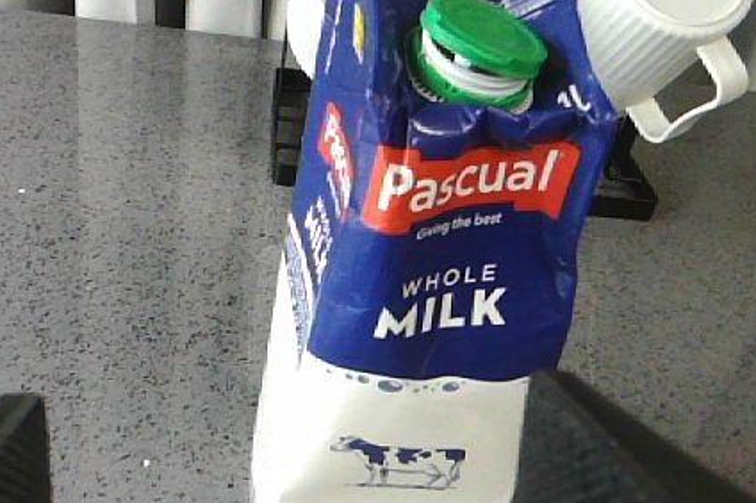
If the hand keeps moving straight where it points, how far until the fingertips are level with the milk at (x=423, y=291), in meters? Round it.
0.09 meters.
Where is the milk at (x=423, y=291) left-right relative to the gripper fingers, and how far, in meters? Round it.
Right by 0.03 meters.
